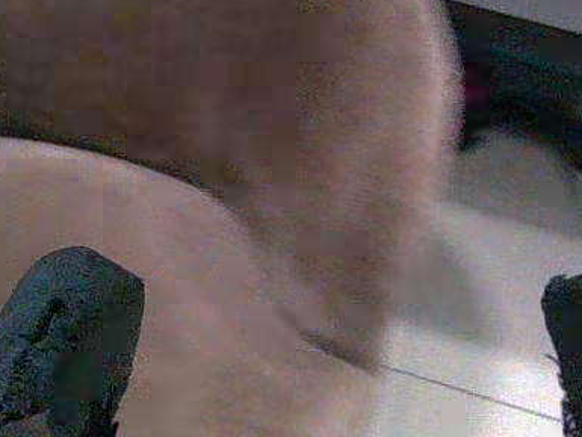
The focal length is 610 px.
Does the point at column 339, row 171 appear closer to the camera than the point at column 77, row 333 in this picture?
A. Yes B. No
B
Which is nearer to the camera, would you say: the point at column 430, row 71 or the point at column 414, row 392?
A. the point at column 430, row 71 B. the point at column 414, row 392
A
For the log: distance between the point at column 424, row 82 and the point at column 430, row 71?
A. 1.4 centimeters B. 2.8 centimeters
A
